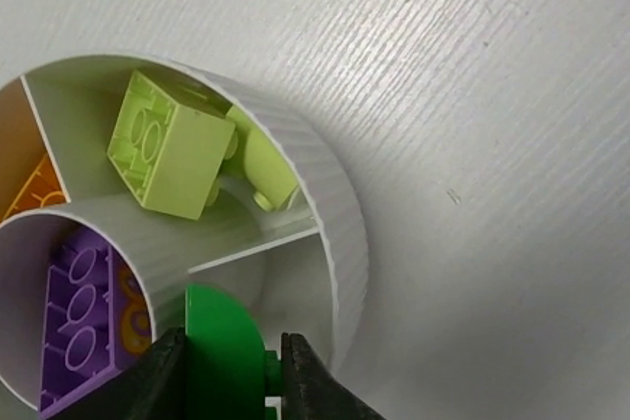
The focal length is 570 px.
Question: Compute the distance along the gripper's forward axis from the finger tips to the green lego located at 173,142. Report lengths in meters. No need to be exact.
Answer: 0.05 m.

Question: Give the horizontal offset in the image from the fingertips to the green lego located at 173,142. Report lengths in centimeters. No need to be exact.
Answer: About 2 cm to the left.

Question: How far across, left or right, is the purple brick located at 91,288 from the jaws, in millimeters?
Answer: Probably 44 mm to the left.

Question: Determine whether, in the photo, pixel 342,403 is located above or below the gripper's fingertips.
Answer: Pixel 342,403 appears below the gripper's fingertips in the photo.

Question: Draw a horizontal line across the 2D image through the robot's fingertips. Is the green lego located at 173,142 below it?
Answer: Nope.

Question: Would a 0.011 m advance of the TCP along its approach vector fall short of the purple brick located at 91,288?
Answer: yep

